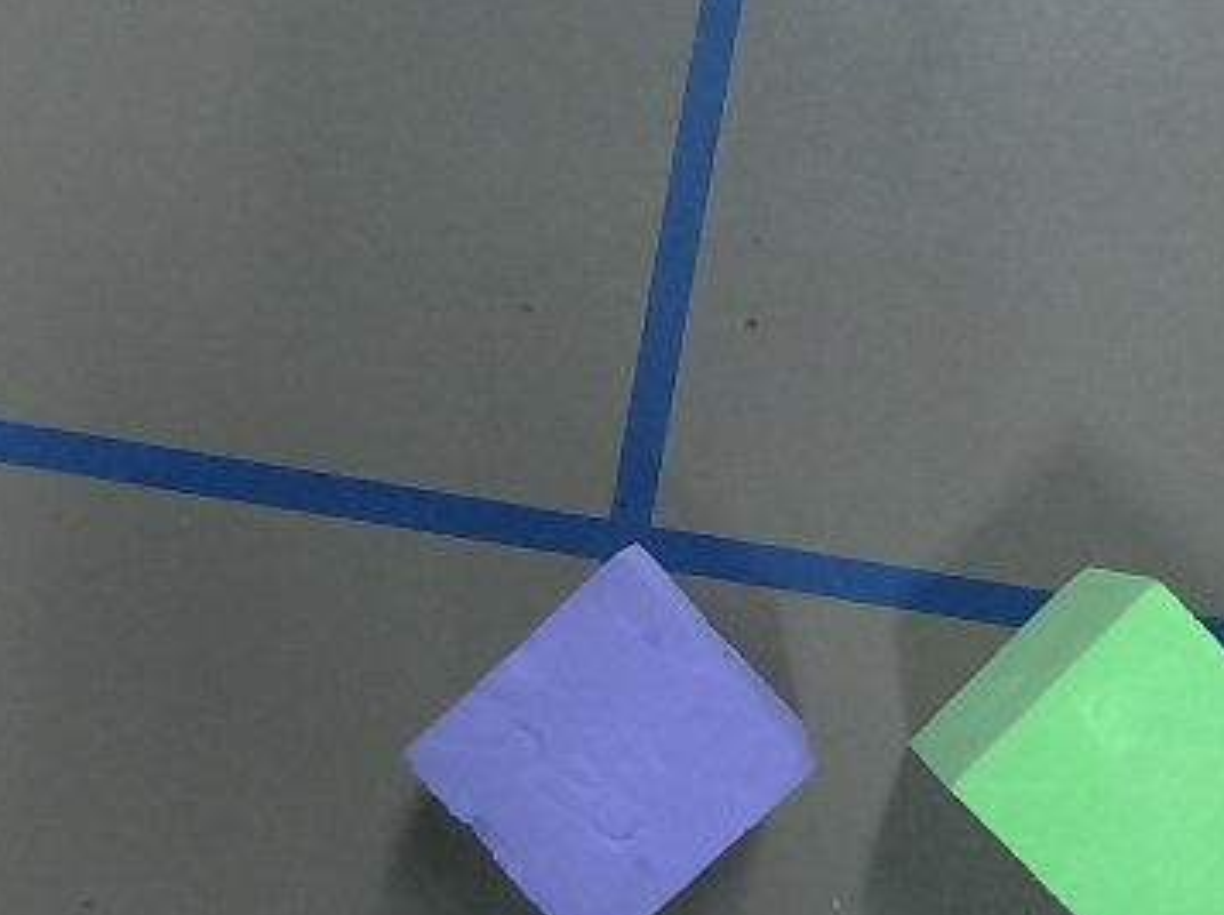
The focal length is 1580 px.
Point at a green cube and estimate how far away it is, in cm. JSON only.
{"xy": [1109, 745], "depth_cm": 31.8}
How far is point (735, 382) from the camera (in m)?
0.381
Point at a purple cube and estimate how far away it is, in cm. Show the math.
Position in the image: (622, 745)
Edges: (498, 859), (731, 647)
Size in pixels = √((731 - 498)² + (859 - 647)²) = 315 px
Actual size ≈ 6.3 cm
Depth = focal length · actual size / size in pixels = 1580 · 6.3 / 315 = 31.6 cm
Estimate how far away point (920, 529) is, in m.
0.380
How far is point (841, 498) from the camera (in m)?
0.380
